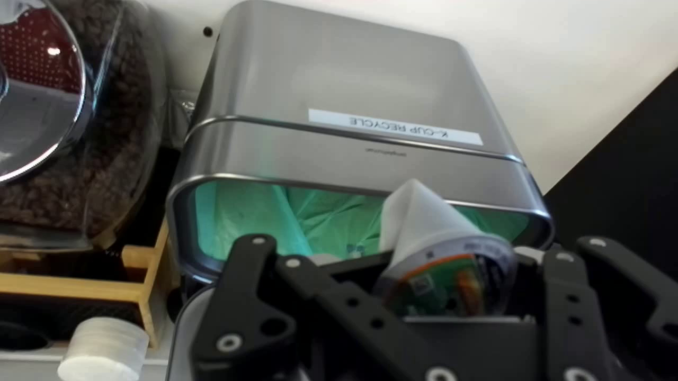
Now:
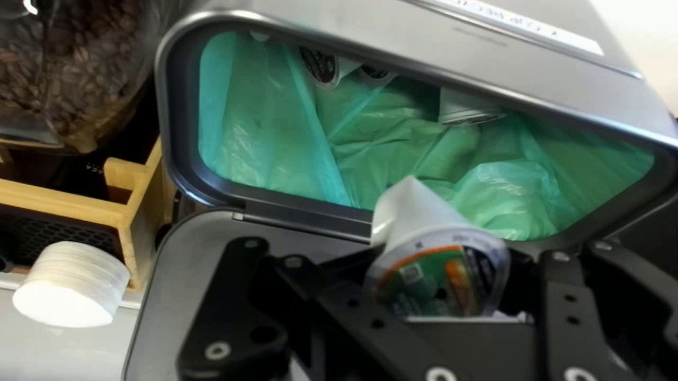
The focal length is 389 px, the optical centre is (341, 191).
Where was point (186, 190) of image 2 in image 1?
[191, 274]
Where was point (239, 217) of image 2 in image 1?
hidden
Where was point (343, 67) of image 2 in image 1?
hidden
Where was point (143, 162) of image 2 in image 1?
[152, 245]
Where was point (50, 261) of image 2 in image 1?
[85, 335]
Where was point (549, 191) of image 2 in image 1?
hidden
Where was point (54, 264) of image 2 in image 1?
[89, 337]
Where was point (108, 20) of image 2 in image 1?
[119, 147]
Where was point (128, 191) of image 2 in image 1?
[143, 270]
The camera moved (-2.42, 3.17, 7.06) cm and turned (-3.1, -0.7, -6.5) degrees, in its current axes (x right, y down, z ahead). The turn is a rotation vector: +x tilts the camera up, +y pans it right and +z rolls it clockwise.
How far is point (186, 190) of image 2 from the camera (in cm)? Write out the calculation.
Same point in image 1: (191, 274)
Lens distortion: small
With the camera's turn undone = (191, 274) rotated by (3.1, 0.7, 6.5) degrees = (191, 235)
Parallax in y = 235 − 190 = 45 px
Pixels from centre = 235 − 191 = 44 px
Depth = (focal length × move down − pixels from centre × move ahead) ÷ parallax = (389 × 3.17 − 44 × 7.06) ÷ 45 = (1233.13 − 310.64) ÷ 45 = 922.49 ÷ 45 = 20.5 cm
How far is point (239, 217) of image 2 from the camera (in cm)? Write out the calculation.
Same point in image 1: hidden, so can't triangulate
Depth ≈ 20.5 cm
